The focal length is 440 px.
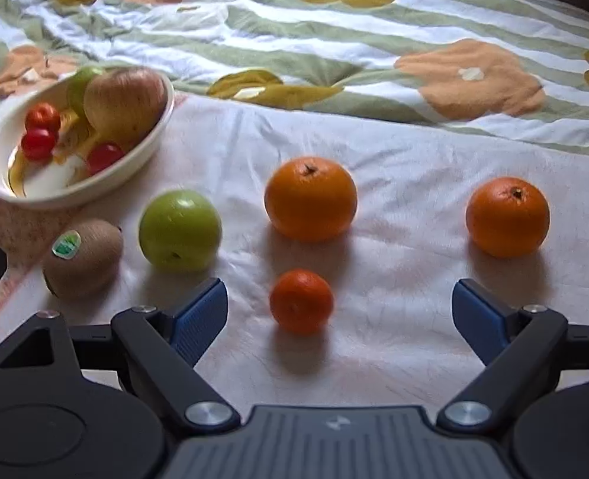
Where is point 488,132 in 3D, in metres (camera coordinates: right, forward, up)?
(0.309, 0.643, 0.167)

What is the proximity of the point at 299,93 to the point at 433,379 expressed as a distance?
575mm

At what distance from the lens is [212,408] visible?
6.4cm

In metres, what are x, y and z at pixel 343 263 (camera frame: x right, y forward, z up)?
(0.031, 0.284, -0.016)

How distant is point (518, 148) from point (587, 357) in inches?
12.27

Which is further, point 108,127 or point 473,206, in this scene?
point 108,127

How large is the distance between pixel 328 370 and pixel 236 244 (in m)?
0.109

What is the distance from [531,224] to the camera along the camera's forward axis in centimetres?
24.9

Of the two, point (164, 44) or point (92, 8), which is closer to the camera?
point (164, 44)

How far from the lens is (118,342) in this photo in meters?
0.085

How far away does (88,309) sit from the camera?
0.272 m

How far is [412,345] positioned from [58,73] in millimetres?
967

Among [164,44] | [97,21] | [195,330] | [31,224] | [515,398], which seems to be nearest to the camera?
[515,398]

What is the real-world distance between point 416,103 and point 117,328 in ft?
2.198

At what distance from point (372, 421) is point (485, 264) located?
0.242 m

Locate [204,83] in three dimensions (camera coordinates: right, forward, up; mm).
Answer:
(-175, 787, 289)

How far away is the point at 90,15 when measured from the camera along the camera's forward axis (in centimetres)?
101.0

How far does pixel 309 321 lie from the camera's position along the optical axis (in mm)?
240

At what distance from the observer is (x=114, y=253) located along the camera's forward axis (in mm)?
278

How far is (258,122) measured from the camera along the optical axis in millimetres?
381

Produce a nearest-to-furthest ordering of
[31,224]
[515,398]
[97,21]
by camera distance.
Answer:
1. [515,398]
2. [31,224]
3. [97,21]

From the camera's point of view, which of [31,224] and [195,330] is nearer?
[195,330]

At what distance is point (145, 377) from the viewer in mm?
74
